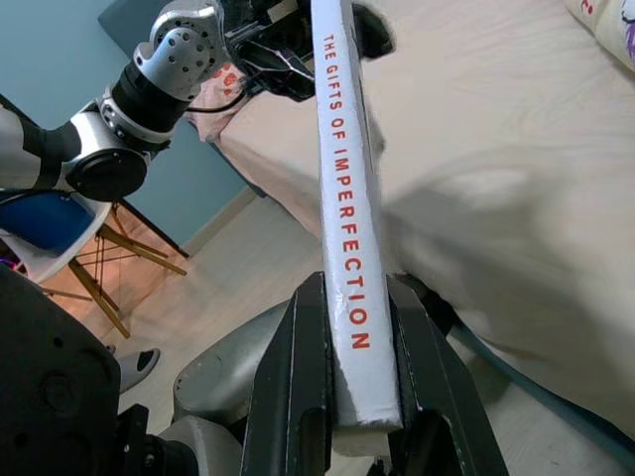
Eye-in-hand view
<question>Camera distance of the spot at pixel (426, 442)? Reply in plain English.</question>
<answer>I'd say 6.5 centimetres.</answer>
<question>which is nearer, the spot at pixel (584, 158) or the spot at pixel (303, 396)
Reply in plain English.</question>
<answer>The spot at pixel (303, 396) is closer.</answer>
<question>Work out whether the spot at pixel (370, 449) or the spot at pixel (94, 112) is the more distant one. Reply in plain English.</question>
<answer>The farther one is the spot at pixel (94, 112).</answer>
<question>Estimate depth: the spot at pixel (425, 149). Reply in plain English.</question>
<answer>52.7 centimetres or so.</answer>
